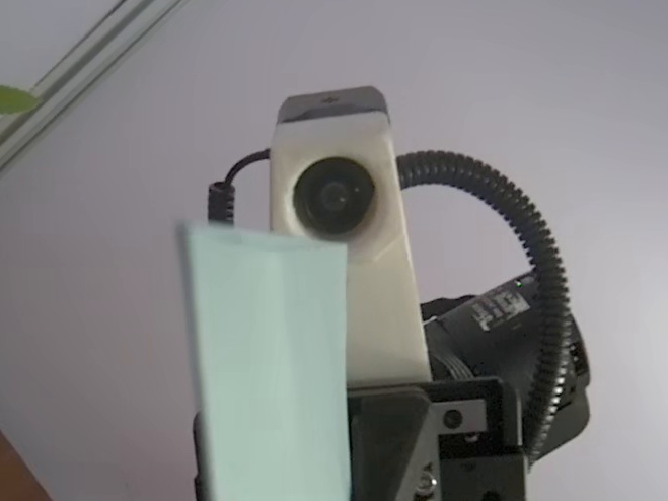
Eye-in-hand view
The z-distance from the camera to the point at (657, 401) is 695 millimeters.
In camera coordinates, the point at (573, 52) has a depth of 731 millimeters.
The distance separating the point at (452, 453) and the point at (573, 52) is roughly 602 millimeters.
